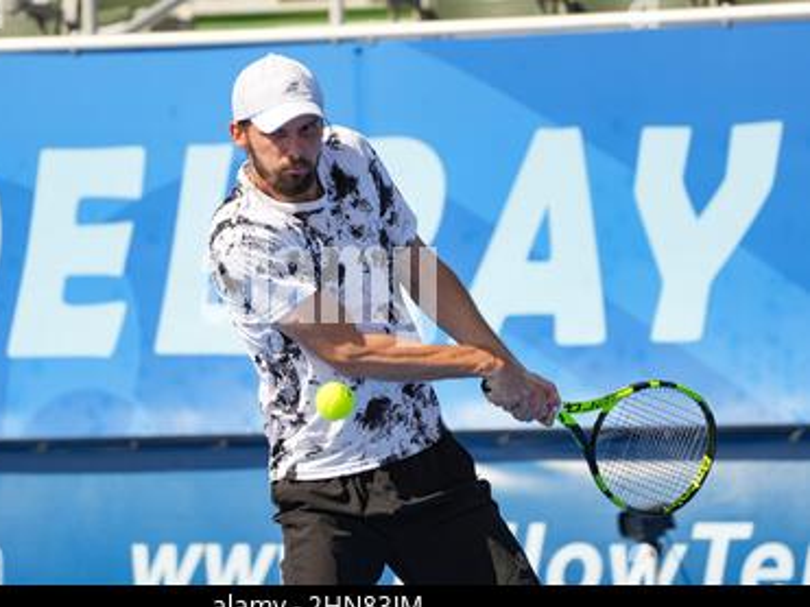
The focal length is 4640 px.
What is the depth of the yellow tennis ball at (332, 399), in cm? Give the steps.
Edge pixels: (314, 401), (355, 401)
Physical size ≈ 10.4 cm
Size in pixels = 355 - 314 = 41 px
Depth = focal length · physical size / size in pixels = 4640 · 10.4 / 41 = 1177.0 cm
